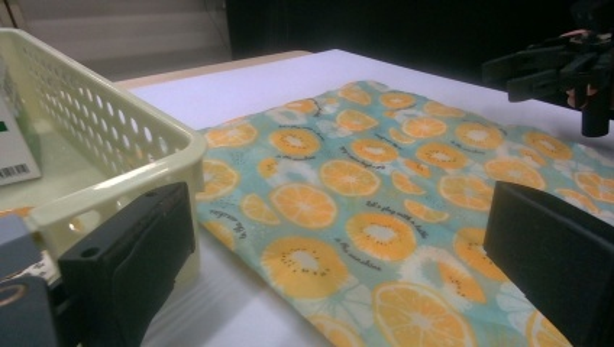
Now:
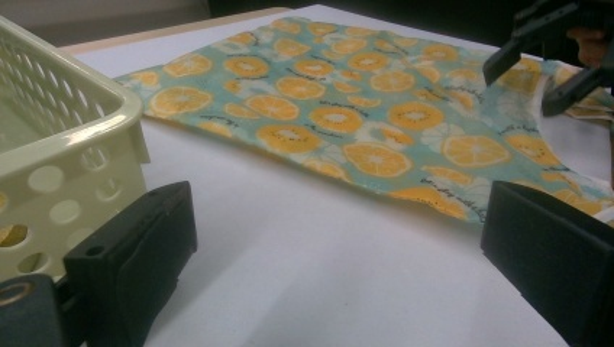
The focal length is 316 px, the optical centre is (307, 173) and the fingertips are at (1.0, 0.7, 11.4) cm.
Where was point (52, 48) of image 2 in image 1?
[111, 84]
